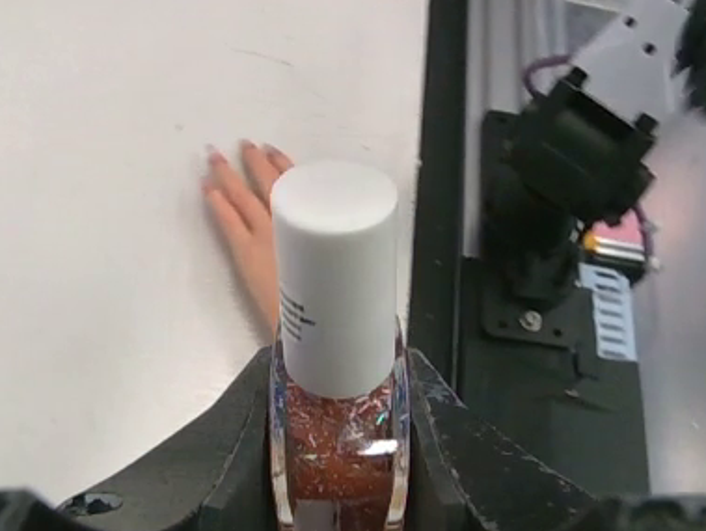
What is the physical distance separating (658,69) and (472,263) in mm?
187

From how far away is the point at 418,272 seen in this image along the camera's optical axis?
0.525m

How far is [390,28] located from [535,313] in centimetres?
27.8

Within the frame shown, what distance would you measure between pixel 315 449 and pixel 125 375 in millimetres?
369

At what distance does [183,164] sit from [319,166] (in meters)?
0.450

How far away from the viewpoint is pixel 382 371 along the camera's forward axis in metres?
0.107

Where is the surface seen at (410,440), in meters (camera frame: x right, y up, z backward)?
(0.009, -0.026, -0.107)

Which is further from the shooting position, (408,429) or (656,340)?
(656,340)

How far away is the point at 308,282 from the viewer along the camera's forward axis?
0.093 metres

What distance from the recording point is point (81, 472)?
1.374ft

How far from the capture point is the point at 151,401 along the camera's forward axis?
44.5 cm

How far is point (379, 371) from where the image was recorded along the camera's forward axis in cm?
10.6

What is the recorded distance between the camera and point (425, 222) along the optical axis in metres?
0.545

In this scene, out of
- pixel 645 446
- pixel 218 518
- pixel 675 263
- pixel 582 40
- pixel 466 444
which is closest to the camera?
pixel 218 518

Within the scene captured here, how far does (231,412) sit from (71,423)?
0.363 metres

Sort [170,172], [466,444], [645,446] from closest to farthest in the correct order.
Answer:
[466,444] < [645,446] < [170,172]

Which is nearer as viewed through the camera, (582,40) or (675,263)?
(675,263)

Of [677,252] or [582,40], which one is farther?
[582,40]

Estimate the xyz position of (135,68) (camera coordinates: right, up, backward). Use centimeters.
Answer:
(-16.6, 15.0, -55.7)

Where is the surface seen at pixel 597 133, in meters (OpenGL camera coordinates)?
(0.140, 0.075, -0.419)

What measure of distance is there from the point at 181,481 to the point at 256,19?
57.1 cm

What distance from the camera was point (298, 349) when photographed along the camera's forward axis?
4.02 inches

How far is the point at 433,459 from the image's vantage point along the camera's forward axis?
0.302 ft
